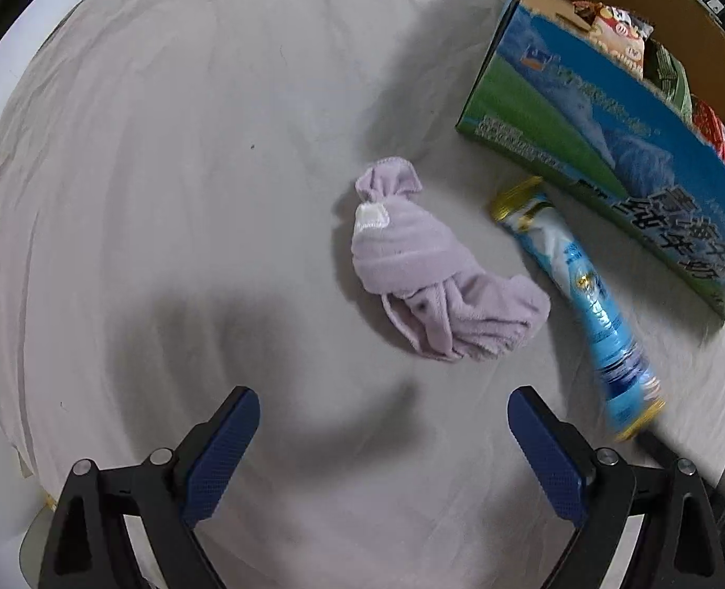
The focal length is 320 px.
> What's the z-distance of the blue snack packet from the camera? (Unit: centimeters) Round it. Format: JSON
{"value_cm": 15}
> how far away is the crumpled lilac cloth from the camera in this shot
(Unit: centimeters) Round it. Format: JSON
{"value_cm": 15}
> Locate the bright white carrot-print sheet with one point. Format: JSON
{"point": null}
